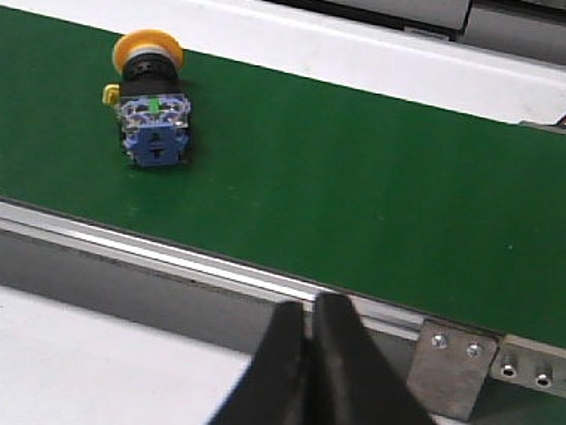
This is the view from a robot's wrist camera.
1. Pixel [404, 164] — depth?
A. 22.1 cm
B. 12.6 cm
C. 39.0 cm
C.
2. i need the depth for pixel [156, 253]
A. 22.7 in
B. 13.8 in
B.
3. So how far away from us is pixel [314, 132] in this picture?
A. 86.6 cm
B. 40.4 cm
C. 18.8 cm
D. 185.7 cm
B.
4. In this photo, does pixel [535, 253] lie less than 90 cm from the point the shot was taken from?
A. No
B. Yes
B.
